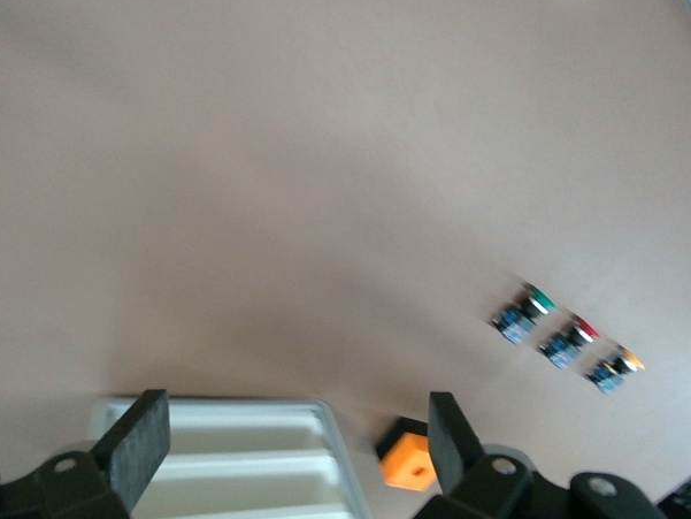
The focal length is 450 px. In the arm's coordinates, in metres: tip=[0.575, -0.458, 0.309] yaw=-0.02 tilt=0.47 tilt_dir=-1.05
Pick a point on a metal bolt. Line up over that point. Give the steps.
Metal bolt: at (600, 485)
Spot straight below the gripper: (233, 166)
Error right in the image ≈ 0.052 m
Error up in the image ≈ 0.042 m, ignoring height (the point only appears below the landing spot because of the viewpoint)
Image right, in the arm's axes = (cos(yaw), sin(yaw)) = (cos(-0.02), sin(-0.02)) = (1.000, -0.020)
Image up, in the arm's axes = (-sin(yaw), cos(yaw)) = (0.020, 1.000)
Move = error right × image right + error up × image up = 0.052 × (1.000, -0.020) + 0.042 × (0.020, 1.000) = (0.053, 0.041) m
New position = tip + move = (0.575, -0.458) + (0.053, 0.041) = (0.628, -0.417) m
Length of the move = √(0.053² + 0.041²) = 0.067 m
Lined up to begin with (within 0.02 m)? 0.067 ≥ 0.02, so no
